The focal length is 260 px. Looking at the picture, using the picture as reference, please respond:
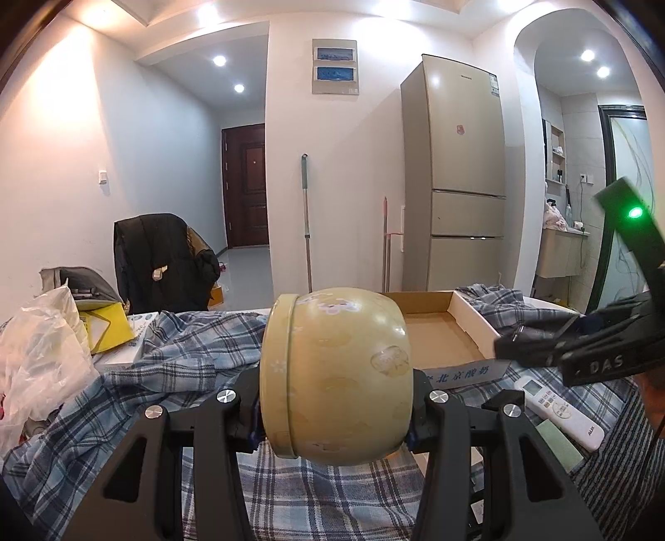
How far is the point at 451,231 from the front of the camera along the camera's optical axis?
1.271 m

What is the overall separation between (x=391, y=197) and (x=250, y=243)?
3186 mm

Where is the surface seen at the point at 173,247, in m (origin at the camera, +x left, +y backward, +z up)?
(0.869, -1.196, 0.184)

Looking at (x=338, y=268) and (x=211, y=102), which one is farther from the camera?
(x=211, y=102)

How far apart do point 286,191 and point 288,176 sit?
0.326 feet

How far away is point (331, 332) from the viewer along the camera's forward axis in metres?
0.074

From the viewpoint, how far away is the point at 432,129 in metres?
1.079

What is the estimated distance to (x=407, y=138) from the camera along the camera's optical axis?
4.717 ft

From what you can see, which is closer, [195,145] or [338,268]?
[338,268]

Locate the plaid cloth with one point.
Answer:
(175, 358)

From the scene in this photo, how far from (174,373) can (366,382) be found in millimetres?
242

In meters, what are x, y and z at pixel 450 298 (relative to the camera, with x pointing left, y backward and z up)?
(-0.203, -0.406, -0.030)

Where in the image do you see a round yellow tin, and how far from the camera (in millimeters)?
[336,375], 68 millimeters

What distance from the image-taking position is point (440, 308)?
41.2 cm

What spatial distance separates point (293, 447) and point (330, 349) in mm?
35

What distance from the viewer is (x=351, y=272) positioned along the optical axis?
5.921 feet

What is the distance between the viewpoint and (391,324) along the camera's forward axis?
80mm

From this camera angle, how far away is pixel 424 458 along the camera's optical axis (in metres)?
0.160

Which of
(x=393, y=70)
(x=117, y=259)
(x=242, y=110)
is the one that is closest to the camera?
(x=117, y=259)
